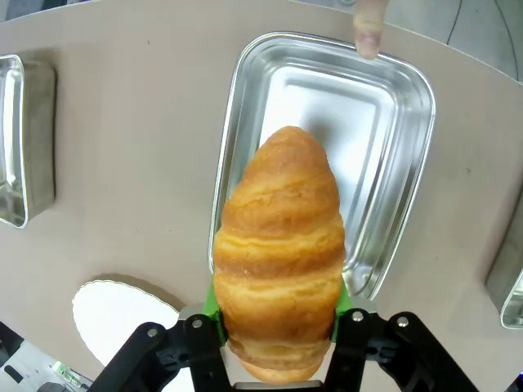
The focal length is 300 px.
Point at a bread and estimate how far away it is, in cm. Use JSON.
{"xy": [279, 252], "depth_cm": 10.2}
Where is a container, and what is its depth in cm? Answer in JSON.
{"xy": [26, 82], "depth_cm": 19.2}
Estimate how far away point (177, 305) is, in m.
0.305
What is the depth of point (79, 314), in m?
0.330
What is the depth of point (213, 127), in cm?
23.5
